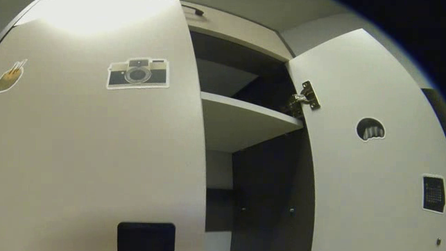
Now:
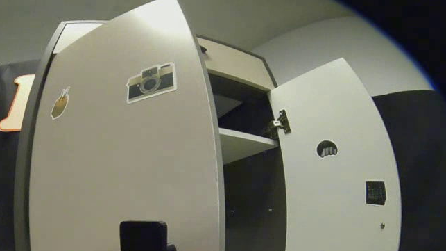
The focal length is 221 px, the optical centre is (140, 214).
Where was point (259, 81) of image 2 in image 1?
[273, 48]
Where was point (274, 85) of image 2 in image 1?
[292, 55]
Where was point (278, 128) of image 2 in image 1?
[302, 103]
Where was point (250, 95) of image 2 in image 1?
[265, 66]
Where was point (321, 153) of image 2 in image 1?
[363, 134]
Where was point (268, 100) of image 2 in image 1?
[286, 71]
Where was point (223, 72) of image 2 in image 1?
[226, 34]
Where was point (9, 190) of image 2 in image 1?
out of view
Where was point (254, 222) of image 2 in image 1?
[270, 224]
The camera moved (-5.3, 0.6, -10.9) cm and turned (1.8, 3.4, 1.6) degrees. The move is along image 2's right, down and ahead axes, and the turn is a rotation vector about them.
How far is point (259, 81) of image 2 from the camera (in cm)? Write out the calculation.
Match in image 1: (273, 48)
Lens distortion: too large to triangulate
Depth by eye ≈ 36.9 cm
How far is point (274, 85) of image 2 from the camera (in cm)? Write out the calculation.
Match in image 1: (292, 55)
Lens distortion: too large to triangulate
Depth by eye ≈ 37.4 cm
